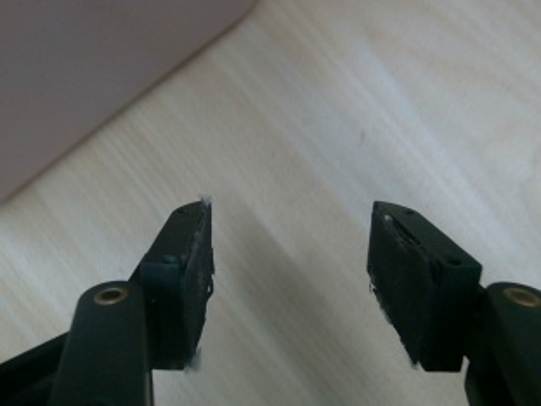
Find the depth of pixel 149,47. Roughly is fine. 12 centimeters or so.
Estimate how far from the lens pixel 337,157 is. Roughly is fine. It's about 14 centimeters away.
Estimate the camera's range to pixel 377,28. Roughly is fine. 15 centimeters, roughly.
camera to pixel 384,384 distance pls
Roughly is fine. It's roughly 13 centimeters from the lens.
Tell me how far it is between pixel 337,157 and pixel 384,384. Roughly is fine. roughly 8 centimeters
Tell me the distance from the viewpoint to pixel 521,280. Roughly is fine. The camera is 13 centimeters from pixel 521,280.
